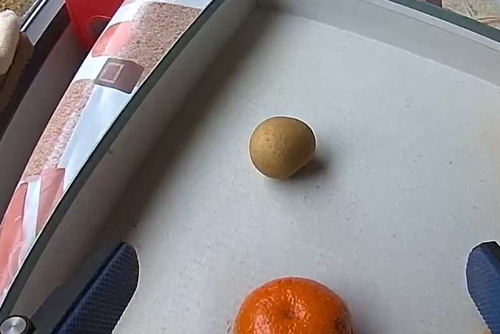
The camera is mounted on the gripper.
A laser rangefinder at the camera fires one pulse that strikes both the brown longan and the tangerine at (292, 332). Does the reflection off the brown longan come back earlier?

No.

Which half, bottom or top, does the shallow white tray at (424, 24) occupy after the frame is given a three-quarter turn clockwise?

Top.

